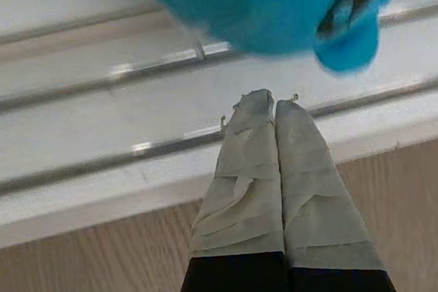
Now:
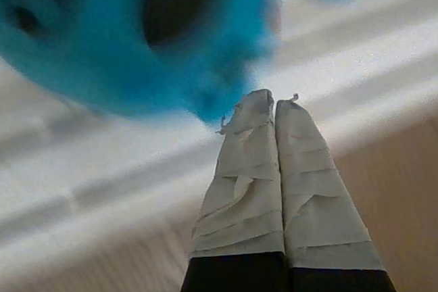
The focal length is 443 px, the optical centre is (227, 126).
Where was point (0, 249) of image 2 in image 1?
[96, 179]
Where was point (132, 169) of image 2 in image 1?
hidden
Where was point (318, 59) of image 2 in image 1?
out of view
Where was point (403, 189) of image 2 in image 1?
out of view
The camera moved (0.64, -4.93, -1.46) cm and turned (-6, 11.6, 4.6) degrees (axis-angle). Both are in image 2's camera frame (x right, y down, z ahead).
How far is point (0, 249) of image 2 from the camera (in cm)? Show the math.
Same point in image 1: (96, 179)
Lens distortion: small
Corrected for the turn = (96, 179) rotated by (6, -11.6, -4.6) degrees = (-4, 150)
Parallax in y = 150 - 249 = -99 px
Pixels from centre = 150 - 126 = 24 px
Depth = (focal length * move down - pixels from centre * move ahead) / parallax = (443 * (-4.93) - 24 * (-1.46)) / (-99) = (-2183.99 - (-35.04)) / (-99) = -2148.95 / (-99) = 21.7 cm
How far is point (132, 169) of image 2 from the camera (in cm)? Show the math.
Same point in image 1: hidden, so can't triangulate
Estimated depth: about 23.2 cm
